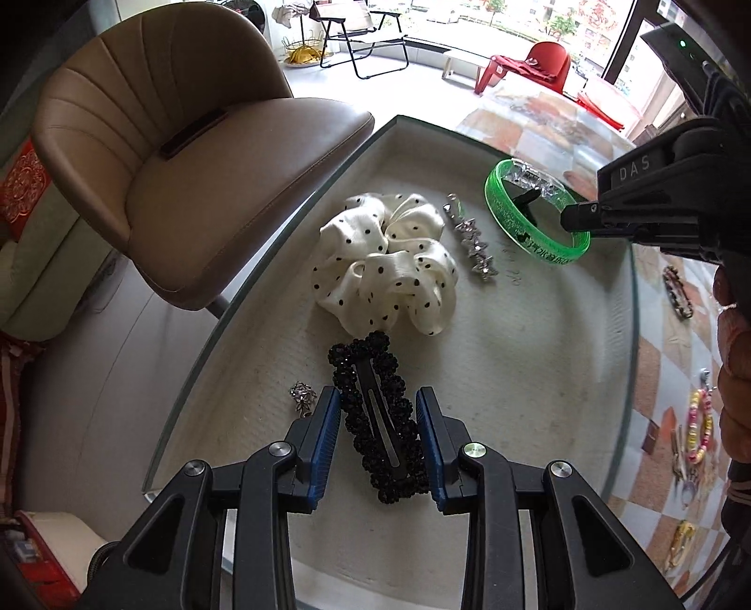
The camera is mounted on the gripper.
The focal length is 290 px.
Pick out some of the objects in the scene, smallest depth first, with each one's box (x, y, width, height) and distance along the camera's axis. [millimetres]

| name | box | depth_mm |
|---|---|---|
| white polka dot scrunchie | [311, 193, 147, 144] | 123 |
| black beaded hair clip | [328, 331, 101, 173] | 127 |
| green plastic bracelet | [485, 159, 105, 106] | 134 |
| silver hair clip | [289, 381, 28, 37] | 138 |
| white tray | [148, 117, 488, 493] | 151 |
| silver hair clip | [443, 193, 55, 88] | 169 |

